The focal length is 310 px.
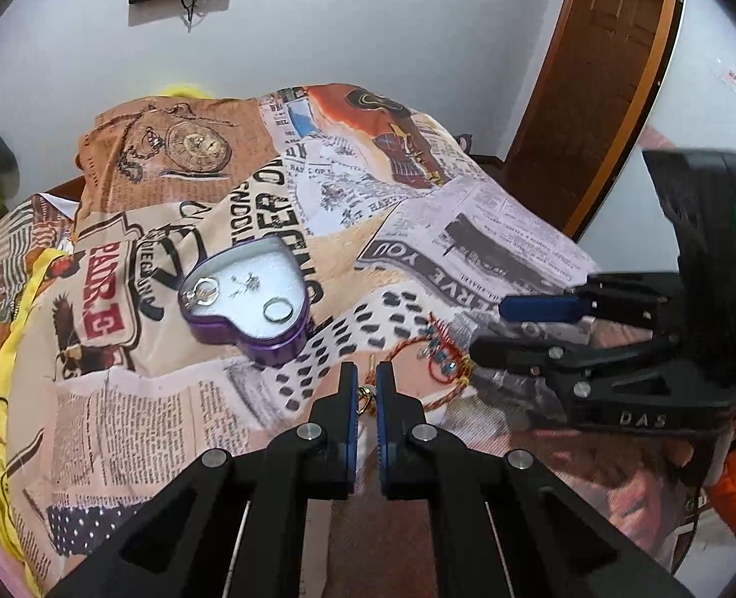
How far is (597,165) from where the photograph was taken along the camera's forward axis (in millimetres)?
1271

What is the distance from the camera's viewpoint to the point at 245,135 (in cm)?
51.7

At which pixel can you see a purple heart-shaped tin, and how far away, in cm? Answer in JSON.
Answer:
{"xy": [288, 340], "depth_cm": 19.3}

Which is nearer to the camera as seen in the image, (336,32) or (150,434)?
(150,434)

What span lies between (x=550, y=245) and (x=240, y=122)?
0.62m

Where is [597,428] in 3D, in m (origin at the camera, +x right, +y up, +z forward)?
(0.085, -0.049, 0.084)

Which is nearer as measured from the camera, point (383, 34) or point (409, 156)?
point (409, 156)

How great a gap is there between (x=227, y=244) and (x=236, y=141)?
34.7cm

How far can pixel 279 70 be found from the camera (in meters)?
1.02

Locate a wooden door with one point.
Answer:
(599,86)

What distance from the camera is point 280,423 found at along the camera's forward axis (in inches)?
7.01

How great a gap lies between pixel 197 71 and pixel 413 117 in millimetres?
974

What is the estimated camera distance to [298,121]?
598 mm

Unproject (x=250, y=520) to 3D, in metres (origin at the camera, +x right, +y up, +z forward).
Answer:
(-0.023, -0.044, 0.046)

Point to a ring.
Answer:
(279, 310)

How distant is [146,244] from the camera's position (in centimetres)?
23.7

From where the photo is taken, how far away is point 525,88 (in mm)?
1541

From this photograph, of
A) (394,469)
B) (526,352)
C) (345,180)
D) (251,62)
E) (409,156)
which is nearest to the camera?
(394,469)

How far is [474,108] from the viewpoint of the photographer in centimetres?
160.7

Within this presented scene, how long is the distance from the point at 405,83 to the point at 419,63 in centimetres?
13.8
